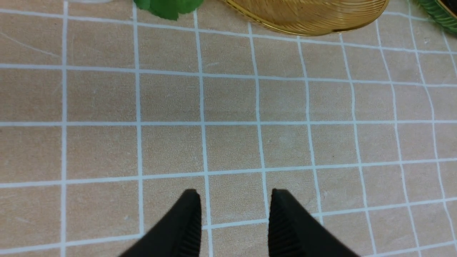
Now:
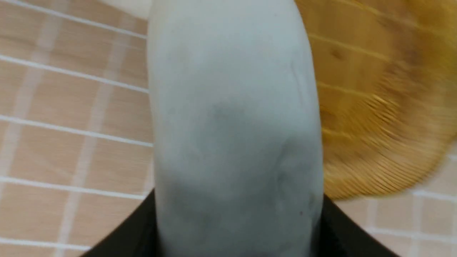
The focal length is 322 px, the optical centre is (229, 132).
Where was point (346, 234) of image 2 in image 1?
on the gripper
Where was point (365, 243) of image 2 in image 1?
on the gripper
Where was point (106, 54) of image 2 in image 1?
out of view
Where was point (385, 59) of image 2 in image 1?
out of view
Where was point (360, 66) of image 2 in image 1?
out of view
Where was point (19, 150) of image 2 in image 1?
out of view
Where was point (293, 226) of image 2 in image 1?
moved
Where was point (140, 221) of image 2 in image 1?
on the gripper
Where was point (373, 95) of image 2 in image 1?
out of view
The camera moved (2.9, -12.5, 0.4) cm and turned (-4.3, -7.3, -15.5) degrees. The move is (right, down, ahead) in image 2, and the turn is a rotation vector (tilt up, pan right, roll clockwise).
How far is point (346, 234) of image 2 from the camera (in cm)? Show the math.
In image 1: it moves with the camera, so can't triangulate
Depth ≈ 8.5 cm
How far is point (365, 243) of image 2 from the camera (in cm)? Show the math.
In image 1: it moves with the camera, so can't triangulate
Depth ≈ 8.1 cm
